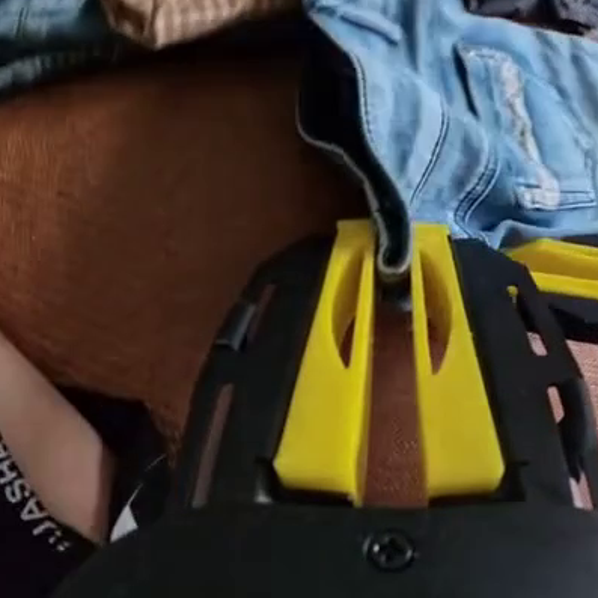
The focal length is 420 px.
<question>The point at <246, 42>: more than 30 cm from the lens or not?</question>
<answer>Yes</answer>
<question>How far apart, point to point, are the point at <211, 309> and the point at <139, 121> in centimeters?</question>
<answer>20.7</answer>
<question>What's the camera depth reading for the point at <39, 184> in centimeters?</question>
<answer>38.6</answer>
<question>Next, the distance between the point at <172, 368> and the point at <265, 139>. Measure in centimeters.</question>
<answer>23.7</answer>
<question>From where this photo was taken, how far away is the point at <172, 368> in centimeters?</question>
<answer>37.5</answer>
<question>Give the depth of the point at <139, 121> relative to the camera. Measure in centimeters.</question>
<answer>40.4</answer>
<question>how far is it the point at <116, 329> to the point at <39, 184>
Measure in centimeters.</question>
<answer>16.7</answer>
